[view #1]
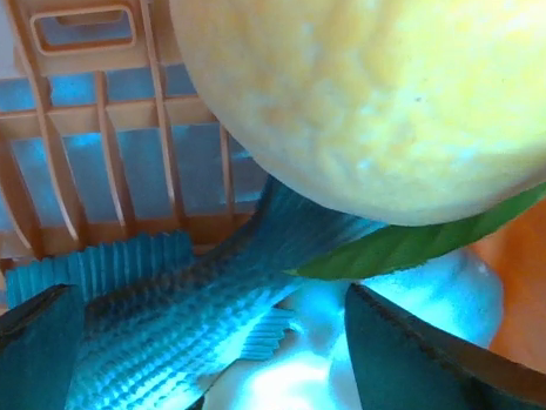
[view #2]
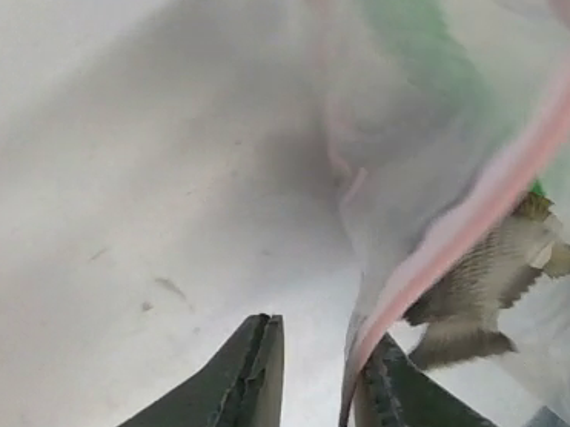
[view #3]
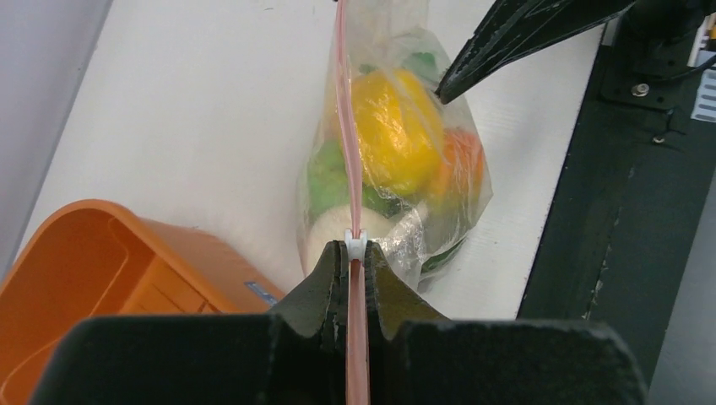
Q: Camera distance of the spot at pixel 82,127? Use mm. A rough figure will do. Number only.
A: 573
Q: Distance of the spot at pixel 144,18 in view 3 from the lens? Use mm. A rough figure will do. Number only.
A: 570
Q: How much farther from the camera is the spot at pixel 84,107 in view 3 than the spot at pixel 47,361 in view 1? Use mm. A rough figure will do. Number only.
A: 463
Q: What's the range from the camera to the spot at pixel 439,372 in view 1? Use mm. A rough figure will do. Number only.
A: 89
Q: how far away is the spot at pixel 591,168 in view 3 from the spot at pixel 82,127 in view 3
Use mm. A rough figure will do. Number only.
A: 718
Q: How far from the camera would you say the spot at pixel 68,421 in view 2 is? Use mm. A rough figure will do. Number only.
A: 331
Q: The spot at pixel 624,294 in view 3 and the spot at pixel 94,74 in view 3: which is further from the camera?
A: spot at pixel 94,74 in view 3
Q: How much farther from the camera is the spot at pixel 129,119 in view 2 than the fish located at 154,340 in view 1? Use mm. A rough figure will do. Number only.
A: 211
